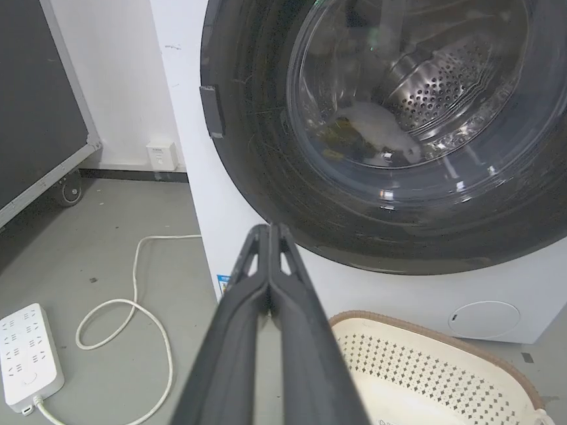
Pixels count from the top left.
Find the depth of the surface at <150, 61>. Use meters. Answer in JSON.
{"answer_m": 0.947}
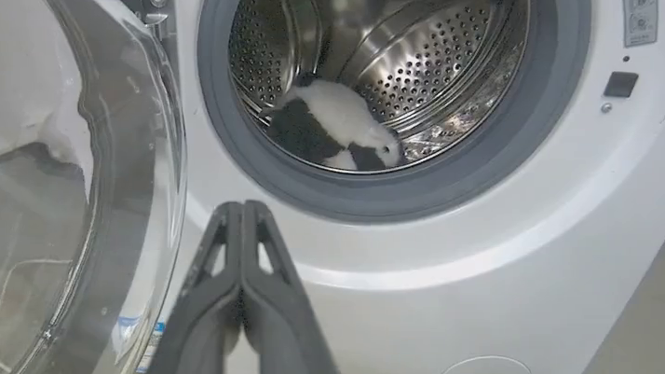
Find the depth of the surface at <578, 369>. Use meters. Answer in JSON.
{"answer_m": 0.612}
